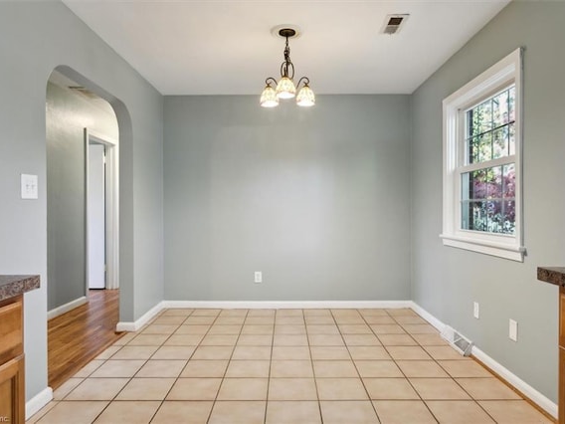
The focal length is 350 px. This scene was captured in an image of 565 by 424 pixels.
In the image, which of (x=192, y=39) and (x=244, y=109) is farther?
(x=244, y=109)

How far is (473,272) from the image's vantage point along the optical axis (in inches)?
104

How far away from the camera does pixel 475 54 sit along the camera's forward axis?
2.58 meters

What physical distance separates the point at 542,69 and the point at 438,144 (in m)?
1.36

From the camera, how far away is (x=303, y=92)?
8.06ft

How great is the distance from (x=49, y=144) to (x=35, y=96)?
1.89m

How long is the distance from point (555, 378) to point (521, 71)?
69.1 inches

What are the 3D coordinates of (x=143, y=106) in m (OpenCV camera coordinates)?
(-1.38, -1.06, 3.54)

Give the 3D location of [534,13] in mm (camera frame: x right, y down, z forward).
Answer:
(1445, -1136, 1961)

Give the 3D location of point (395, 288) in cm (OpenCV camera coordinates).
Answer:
(131, 88, 400)

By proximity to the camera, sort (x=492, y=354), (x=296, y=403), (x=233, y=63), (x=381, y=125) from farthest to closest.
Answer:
(x=381, y=125) → (x=233, y=63) → (x=492, y=354) → (x=296, y=403)

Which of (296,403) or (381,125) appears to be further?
(381,125)

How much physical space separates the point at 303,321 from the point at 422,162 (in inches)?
81.4

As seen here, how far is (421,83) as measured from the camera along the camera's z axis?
362cm

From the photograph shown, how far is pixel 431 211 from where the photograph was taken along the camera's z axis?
3435 mm

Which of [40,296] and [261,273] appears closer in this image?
[40,296]

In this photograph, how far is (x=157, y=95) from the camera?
12.9 ft

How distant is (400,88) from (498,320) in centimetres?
255

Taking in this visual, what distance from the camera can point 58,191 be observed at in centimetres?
384

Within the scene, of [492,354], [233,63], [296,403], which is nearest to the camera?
[296,403]

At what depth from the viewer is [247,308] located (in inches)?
158

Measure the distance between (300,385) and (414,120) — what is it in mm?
3018

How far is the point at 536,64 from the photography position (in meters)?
1.95
